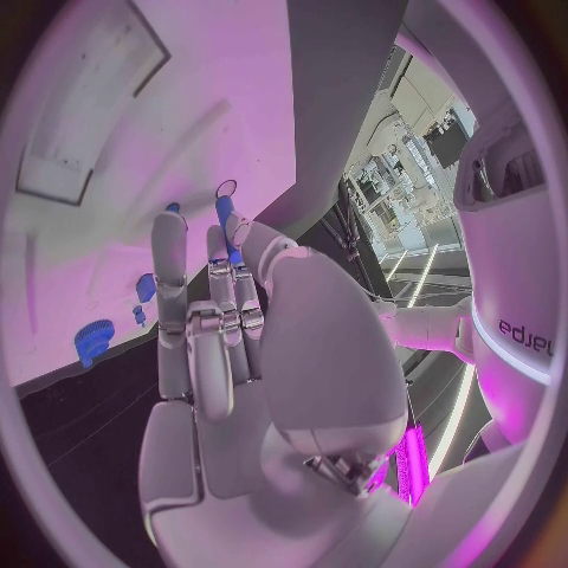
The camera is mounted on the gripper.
Q1. I want to know how far the point at (290, 193) is from the camera.
A1. 25.3 cm

Q2. For this image, determine the depth of the point at (210, 139).
A2. 8.6 cm

Q3. Depth comparison between the point at (156, 187) and the point at (205, 218): which is farther?
A3. the point at (205, 218)

Q4. Need depth of the point at (193, 136) from the camera.
A4. 7.6 cm

